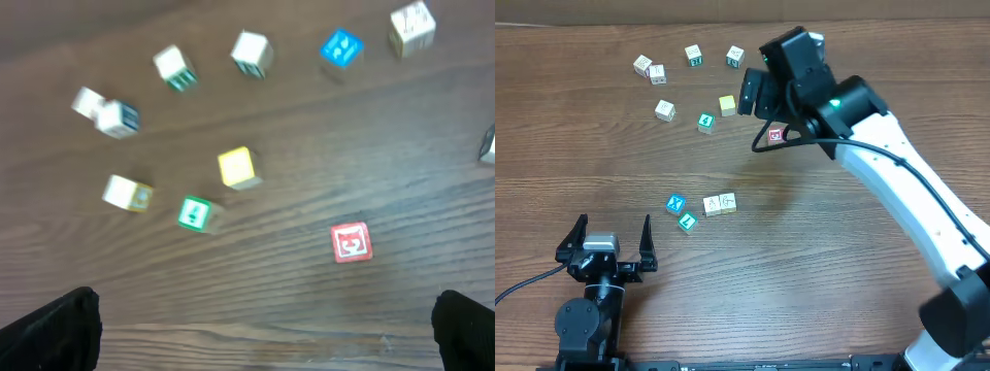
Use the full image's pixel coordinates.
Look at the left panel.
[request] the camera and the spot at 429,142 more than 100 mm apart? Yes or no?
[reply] yes
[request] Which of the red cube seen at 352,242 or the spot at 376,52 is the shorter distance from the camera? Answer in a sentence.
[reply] Of the red cube seen at 352,242 and the spot at 376,52, the camera is closer to the red cube seen at 352,242.
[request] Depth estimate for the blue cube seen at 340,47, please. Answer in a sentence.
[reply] Looking through the camera, the blue cube seen at 340,47 is about 304 mm away.
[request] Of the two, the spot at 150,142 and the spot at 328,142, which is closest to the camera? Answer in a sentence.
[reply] Of the spot at 150,142 and the spot at 328,142, the shallower in depth is the spot at 328,142.
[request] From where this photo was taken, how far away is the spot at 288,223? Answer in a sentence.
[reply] From the lens, the spot at 288,223 is about 322 mm away.
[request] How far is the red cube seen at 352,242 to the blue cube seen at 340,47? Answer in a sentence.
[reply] A string stretched from the red cube seen at 352,242 to the blue cube seen at 340,47 would measure 179 mm.
